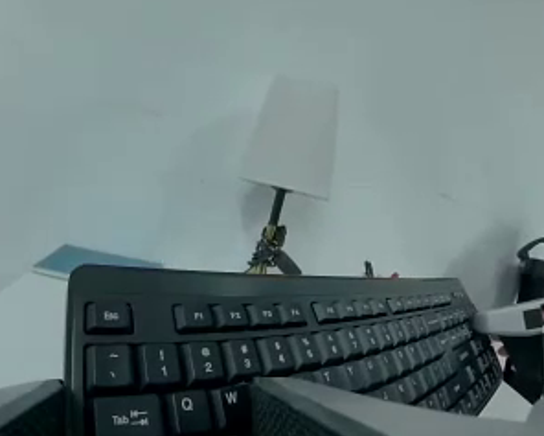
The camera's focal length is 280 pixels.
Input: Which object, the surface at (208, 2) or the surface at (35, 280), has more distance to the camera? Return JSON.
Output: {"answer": "surface at (208, 2)"}
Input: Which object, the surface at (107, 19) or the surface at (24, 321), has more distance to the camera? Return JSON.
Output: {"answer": "surface at (107, 19)"}
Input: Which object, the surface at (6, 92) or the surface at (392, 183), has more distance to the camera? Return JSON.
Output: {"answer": "surface at (392, 183)"}
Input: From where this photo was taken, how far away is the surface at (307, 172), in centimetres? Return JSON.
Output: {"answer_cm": 43.1}
